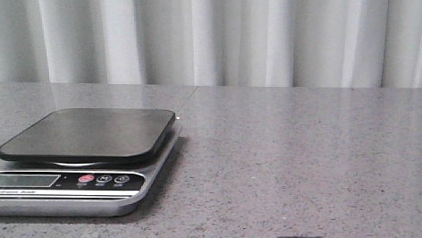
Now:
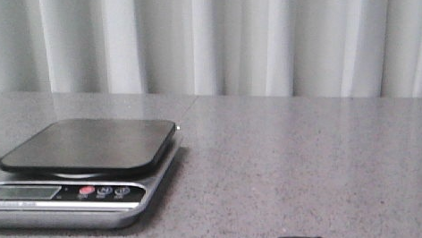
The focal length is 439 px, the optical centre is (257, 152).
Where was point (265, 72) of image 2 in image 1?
[265, 63]
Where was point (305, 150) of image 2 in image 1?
[305, 140]
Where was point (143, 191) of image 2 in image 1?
[143, 179]
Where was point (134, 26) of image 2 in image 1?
[133, 16]
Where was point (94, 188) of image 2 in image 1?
[93, 176]
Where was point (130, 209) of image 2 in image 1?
[129, 197]
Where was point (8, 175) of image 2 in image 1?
[7, 164]
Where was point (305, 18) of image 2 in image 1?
[305, 8]
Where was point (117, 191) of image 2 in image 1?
[117, 179]
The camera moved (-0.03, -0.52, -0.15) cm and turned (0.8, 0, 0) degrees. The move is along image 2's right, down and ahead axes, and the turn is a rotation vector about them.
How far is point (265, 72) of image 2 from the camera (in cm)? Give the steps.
Same point in image 1: (265, 63)
Lens distortion: small
With the camera's turn undone = (265, 63) rotated by (-0.8, 0, 0) degrees = (265, 69)
Shift in y = 69 - 72 = -3 px, too small to triangulate
Depth ≈ 78.9 cm
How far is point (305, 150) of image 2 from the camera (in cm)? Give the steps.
Same point in image 1: (305, 140)
Lens distortion: small
With the camera's turn undone = (305, 140) rotated by (-0.8, 0, 0) degrees = (305, 146)
Shift in y = 146 - 150 = -4 px, too small to triangulate
Depth ≈ 52.3 cm
